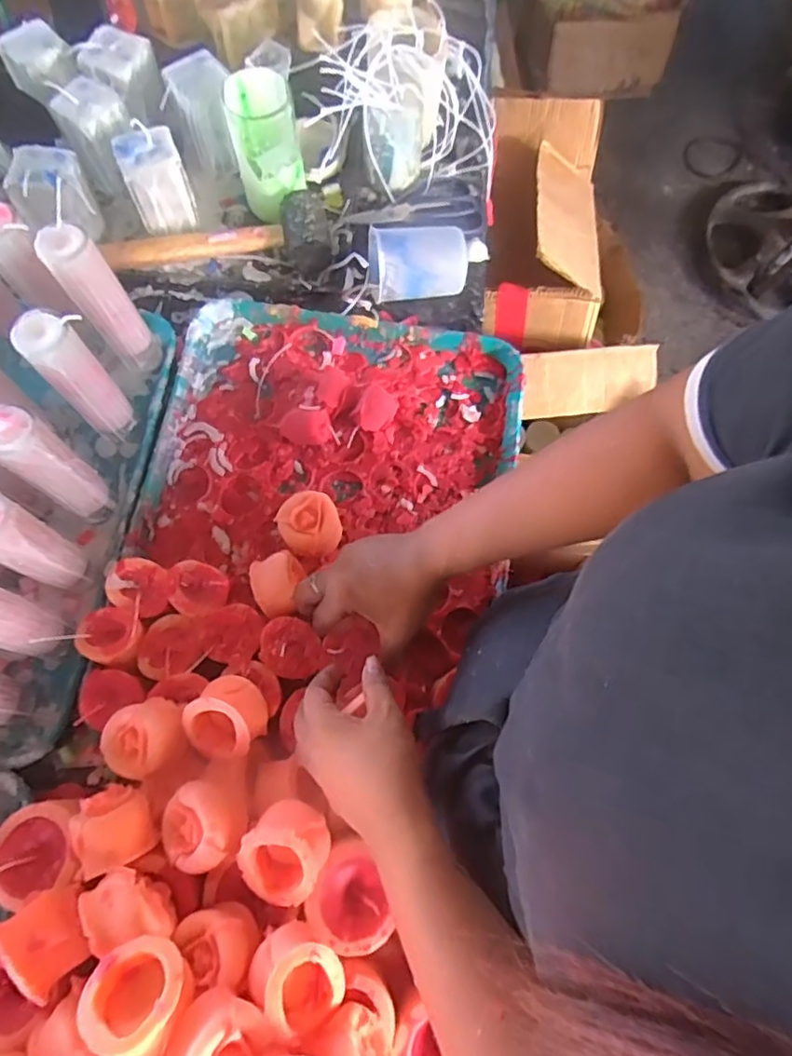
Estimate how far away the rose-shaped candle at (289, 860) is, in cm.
40.4
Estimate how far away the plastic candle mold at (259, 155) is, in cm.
64.0
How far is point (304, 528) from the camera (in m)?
0.54
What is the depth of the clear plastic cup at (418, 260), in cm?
63.6
